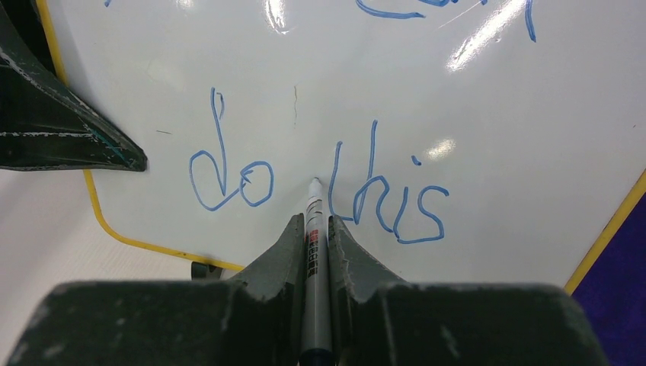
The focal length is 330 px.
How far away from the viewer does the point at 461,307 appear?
3.2 centimetres

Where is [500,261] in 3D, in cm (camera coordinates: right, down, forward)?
(11.8, 5.1, 21.6)

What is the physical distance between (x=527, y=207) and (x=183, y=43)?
0.739 feet

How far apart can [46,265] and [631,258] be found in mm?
500

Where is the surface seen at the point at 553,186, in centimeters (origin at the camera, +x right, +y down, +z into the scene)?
(13.4, 0.1, 18.8)

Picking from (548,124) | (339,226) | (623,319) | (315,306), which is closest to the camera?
(315,306)

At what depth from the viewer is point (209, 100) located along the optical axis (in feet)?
0.668

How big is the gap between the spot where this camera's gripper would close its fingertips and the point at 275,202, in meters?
0.086

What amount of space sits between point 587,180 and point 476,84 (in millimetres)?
85

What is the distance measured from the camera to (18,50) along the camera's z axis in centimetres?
18.3

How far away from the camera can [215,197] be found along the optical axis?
0.238 metres

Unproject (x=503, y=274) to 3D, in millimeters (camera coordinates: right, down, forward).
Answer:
(123, 61, 220)

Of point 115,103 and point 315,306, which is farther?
point 115,103

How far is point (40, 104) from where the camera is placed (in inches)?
7.75

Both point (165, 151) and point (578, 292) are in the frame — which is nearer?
point (165, 151)

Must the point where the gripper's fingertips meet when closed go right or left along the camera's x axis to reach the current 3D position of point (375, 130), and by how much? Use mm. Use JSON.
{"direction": "right", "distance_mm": 33}

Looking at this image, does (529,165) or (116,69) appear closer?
(529,165)

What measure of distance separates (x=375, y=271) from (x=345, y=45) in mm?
131

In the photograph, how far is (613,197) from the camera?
0.184 meters

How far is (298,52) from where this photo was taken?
0.591 feet

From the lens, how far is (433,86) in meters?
0.175

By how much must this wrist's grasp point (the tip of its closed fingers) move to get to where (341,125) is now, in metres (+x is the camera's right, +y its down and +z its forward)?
(0.013, -0.051, 0.045)

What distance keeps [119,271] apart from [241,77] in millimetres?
214

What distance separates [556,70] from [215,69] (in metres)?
0.182

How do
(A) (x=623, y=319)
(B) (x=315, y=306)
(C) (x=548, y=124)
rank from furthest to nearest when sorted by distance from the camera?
(A) (x=623, y=319) → (C) (x=548, y=124) → (B) (x=315, y=306)

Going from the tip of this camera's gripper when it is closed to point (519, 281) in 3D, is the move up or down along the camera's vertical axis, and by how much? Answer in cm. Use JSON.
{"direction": "down", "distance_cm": 4.9}

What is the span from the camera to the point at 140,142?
22.8 cm
